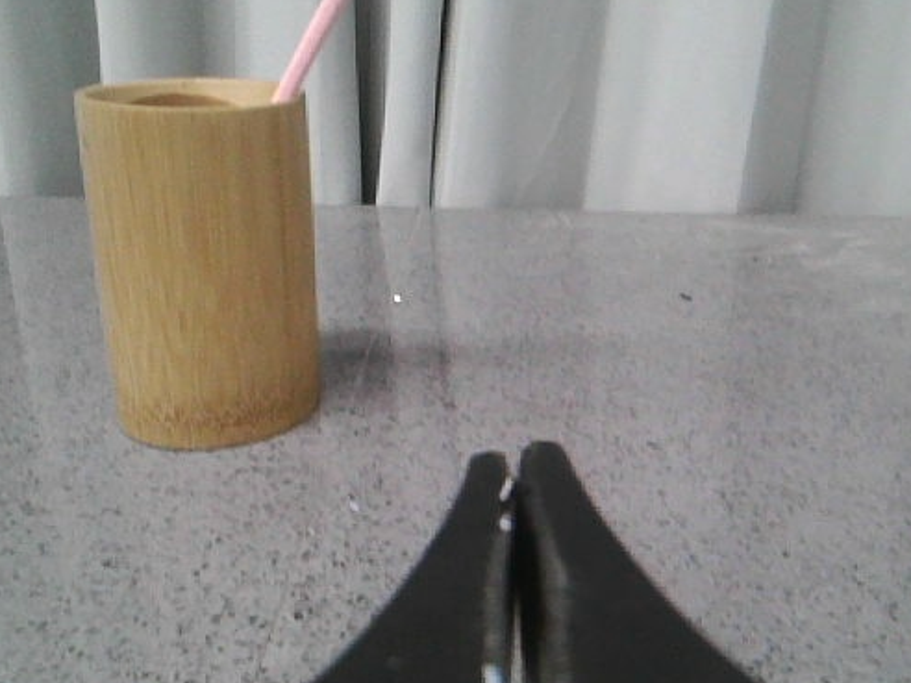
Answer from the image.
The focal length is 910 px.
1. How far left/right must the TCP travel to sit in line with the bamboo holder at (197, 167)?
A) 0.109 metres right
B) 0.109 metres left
B
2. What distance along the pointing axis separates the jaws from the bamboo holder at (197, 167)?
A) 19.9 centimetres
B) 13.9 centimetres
A
